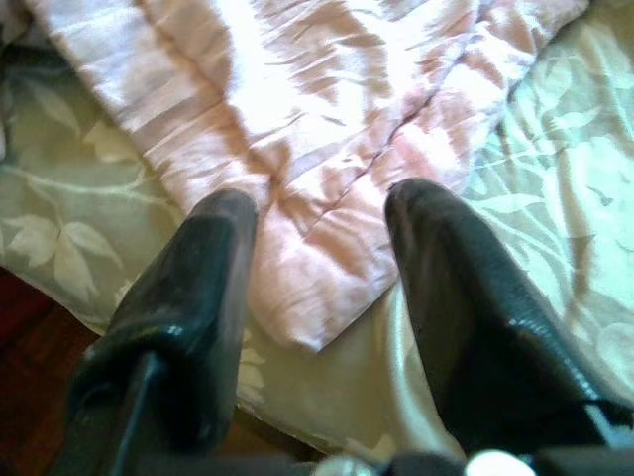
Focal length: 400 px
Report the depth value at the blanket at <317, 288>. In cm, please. about 17.3cm
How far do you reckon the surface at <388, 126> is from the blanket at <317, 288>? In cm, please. about 9.2cm
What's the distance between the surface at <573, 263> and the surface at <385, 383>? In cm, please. about 11.1cm
